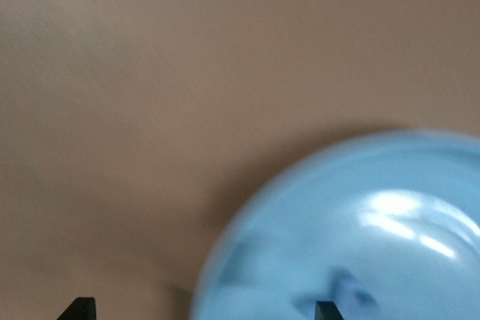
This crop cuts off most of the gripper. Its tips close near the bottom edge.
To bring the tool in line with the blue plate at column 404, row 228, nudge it right.
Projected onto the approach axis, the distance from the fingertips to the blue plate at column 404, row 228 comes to 2.0 cm.
